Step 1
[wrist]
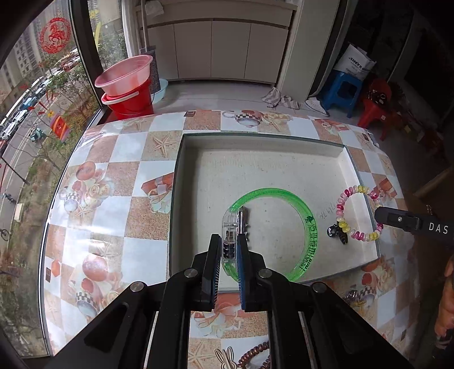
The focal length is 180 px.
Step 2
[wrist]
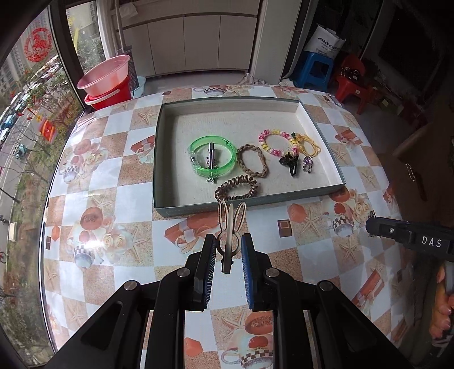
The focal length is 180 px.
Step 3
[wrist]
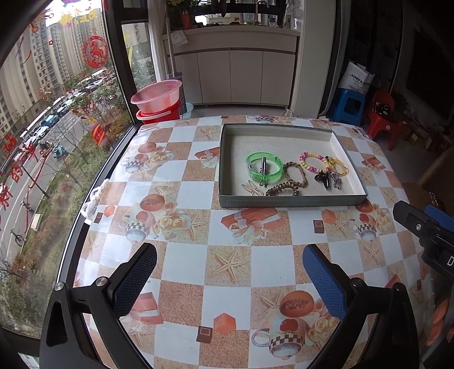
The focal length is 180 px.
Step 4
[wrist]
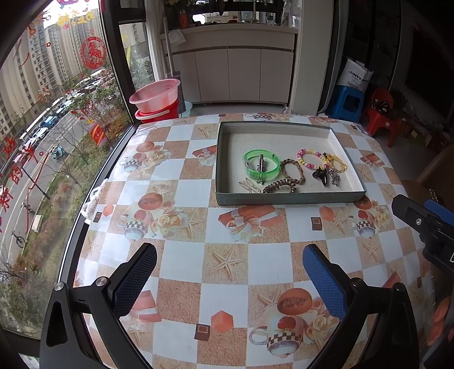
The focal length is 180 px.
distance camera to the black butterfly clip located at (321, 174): 313 mm.
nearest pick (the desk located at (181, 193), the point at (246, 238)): The point at (246, 238).
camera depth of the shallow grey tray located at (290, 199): 278 mm.
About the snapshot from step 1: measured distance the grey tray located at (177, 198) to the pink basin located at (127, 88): 953 mm.
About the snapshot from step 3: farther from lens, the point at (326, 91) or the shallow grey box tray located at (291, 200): The point at (326, 91).
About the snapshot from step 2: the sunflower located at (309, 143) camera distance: 308 mm.
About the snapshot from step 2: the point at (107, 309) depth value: 47 mm.
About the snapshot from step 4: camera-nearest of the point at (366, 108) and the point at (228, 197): The point at (228, 197).
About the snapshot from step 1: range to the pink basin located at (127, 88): 739 mm.
